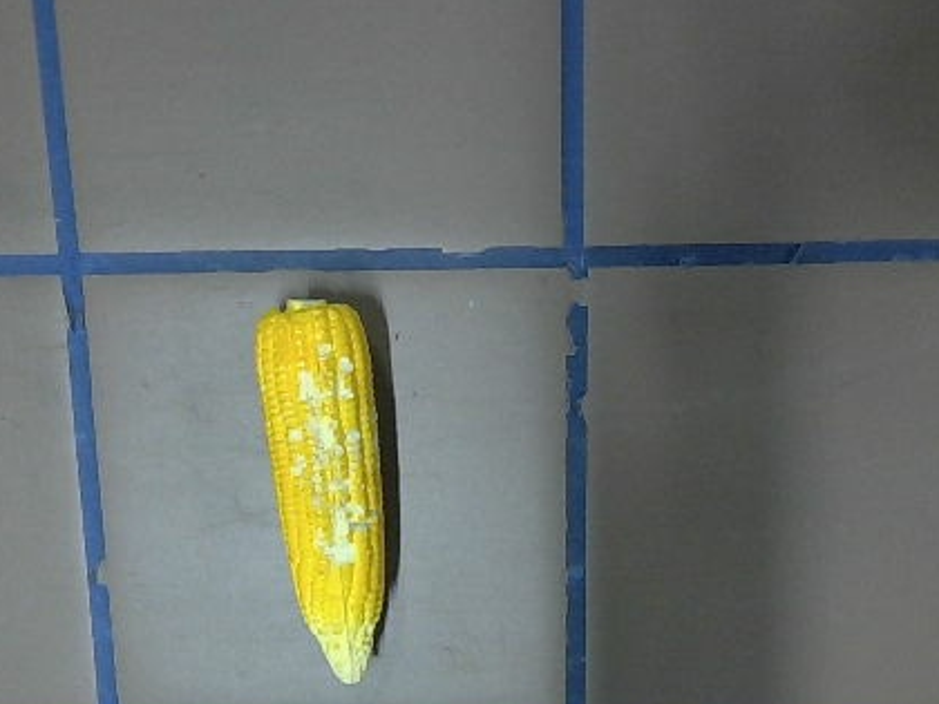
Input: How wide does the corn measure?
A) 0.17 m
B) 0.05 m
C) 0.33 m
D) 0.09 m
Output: B) 0.05 m
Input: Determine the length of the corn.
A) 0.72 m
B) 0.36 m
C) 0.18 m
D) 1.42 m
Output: C) 0.18 m
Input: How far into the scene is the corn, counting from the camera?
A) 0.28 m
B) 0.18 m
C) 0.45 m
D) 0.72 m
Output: C) 0.45 m
